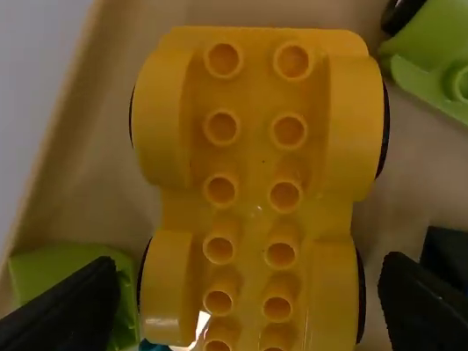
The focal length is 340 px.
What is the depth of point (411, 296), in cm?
7.7
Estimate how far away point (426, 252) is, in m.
0.106
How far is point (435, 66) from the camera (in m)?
0.081
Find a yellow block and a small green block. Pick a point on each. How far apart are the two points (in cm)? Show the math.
Yellow block: at (256, 123), depth: about 7.9 cm
Small green block: at (42, 268), depth: about 11.1 cm
Offset in the image plane: about 8.2 cm
Depth offset = 11.1 - 7.9 = 3.2 cm
Straight-line distance = sqrt(offset in the image plane^2 + depth offset^2) = sqrt(8.2^2 + 3.2^2) = 8.8 cm
